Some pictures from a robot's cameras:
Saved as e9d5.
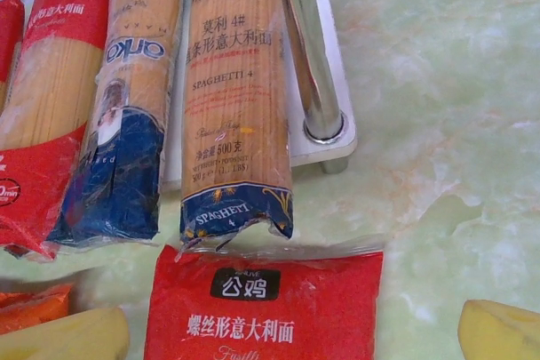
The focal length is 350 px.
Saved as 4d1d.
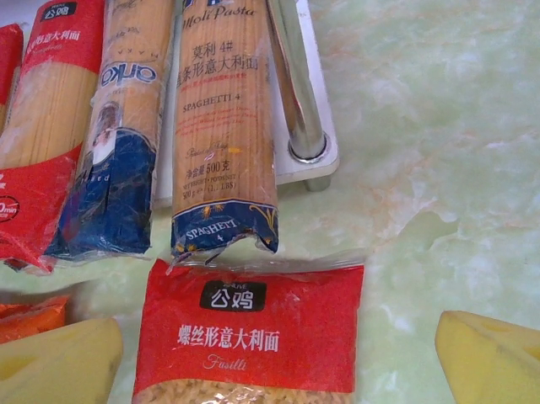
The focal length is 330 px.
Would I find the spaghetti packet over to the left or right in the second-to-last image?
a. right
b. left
b

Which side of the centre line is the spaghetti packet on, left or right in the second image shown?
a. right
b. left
b

